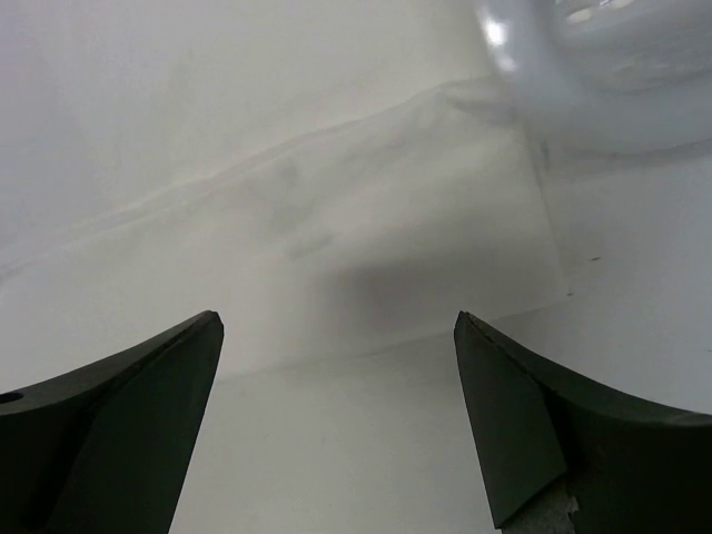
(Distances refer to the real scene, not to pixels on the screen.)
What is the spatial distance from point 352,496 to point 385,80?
9.60 inches

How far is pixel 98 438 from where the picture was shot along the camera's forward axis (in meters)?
0.079

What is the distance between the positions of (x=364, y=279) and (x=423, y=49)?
114mm

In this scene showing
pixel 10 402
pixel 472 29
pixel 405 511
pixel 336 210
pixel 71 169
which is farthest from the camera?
pixel 405 511

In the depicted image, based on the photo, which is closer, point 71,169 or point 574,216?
point 574,216

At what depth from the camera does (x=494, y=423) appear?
110mm

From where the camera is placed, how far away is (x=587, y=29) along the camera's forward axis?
18.1cm

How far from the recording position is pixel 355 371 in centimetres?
24.9

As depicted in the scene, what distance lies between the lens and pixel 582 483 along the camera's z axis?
0.068m

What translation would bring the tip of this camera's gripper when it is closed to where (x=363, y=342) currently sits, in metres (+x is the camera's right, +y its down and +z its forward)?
(0.010, 0.022, 0.094)

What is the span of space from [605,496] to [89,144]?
0.907ft

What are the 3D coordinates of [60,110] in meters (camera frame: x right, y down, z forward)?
(-0.163, -0.090, 0.237)

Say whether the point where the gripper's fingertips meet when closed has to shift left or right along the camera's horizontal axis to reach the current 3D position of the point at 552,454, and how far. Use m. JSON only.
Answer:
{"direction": "right", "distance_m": 0.042}

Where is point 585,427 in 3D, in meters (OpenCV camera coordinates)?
(0.035, 0.024, 0.066)

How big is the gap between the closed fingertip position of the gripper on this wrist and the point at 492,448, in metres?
0.063

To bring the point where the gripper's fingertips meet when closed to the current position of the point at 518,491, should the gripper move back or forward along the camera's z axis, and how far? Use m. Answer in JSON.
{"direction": "back", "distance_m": 0.056}

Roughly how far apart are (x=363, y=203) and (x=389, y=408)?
0.119 metres

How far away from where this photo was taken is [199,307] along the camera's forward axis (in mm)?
257

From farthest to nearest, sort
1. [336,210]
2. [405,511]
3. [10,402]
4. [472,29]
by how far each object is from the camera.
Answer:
[405,511] > [336,210] > [472,29] > [10,402]

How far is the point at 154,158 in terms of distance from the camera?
0.235 meters

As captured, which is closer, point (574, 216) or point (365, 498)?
point (574, 216)

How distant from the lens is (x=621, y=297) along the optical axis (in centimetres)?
21.1

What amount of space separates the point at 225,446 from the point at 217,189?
165 mm

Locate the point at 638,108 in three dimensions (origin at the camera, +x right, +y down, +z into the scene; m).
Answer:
(0.123, -0.072, 0.188)

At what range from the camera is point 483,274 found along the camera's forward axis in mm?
221

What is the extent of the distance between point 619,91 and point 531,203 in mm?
58

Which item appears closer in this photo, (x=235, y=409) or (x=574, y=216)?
(x=574, y=216)
